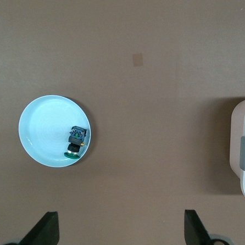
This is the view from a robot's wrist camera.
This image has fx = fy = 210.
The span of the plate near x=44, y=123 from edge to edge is 18 cm.
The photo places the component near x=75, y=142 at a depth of 53 cm.
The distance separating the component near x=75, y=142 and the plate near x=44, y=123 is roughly 10 cm.
